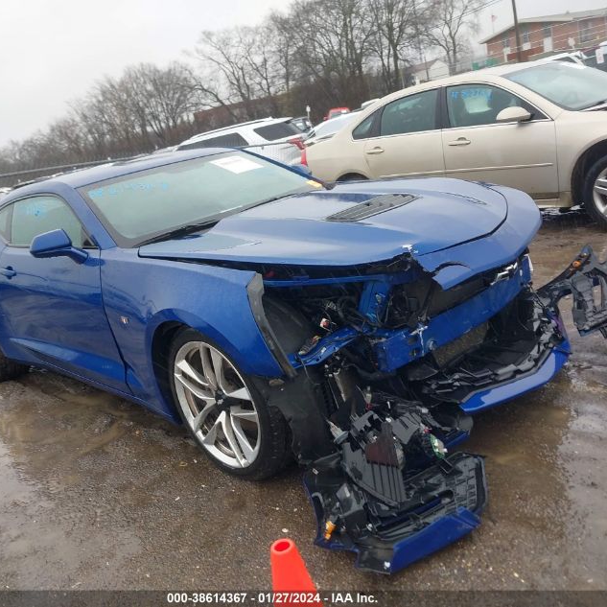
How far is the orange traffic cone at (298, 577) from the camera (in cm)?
173.4
